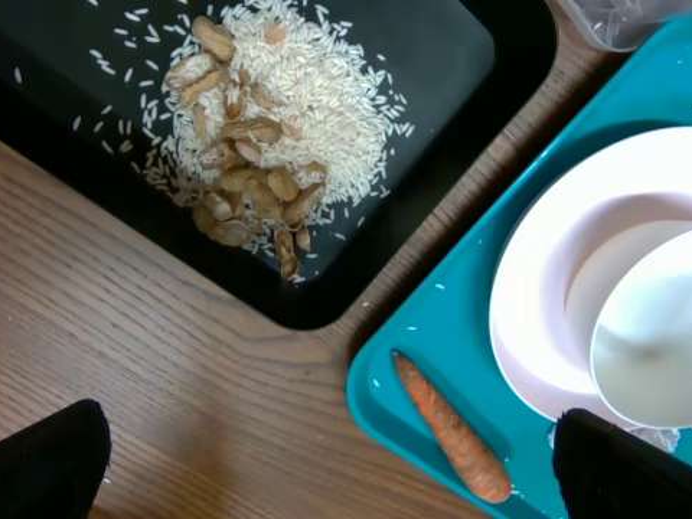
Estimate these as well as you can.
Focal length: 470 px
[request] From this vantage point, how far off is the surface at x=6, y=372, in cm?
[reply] Looks like 26.7 cm.
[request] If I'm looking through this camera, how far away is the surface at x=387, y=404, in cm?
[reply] The camera is 30.0 cm from the surface at x=387, y=404.
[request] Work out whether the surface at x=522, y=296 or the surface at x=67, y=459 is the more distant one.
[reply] My answer is the surface at x=522, y=296.
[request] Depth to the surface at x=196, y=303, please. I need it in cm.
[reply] About 26.6 cm from the camera.
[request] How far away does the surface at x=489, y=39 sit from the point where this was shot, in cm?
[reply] Roughly 23.4 cm from the viewpoint.
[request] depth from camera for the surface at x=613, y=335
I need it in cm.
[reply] Roughly 27.6 cm.
